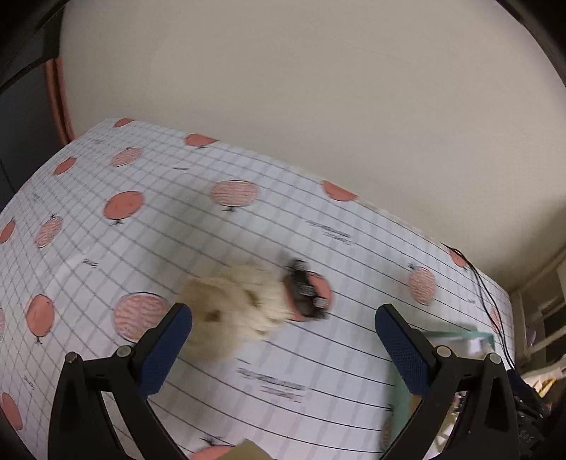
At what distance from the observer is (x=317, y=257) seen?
0.897 feet

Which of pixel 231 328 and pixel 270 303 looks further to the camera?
pixel 270 303

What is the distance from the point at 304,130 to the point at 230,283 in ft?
0.977

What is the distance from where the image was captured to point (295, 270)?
0.223 m

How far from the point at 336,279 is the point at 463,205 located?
1.066ft

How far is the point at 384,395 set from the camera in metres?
0.181

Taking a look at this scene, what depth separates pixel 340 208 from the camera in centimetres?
33.5

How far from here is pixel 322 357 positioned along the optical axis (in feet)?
0.659

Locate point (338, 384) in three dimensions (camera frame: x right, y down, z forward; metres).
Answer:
(0.059, 0.145, 0.186)

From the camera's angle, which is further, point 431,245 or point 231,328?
point 431,245

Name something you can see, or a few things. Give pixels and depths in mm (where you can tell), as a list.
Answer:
- cream lace scrunchie (235,311)
- small black clip (304,292): 211 mm

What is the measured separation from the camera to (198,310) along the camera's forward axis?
0.596 feet

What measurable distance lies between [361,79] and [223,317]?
377 mm

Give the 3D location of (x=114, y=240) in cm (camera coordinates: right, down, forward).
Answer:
(-22.1, -0.4, 22.4)

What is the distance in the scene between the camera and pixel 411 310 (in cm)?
25.2

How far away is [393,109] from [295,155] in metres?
0.197

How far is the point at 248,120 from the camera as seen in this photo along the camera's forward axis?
1.187 ft

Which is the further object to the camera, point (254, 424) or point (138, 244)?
point (138, 244)
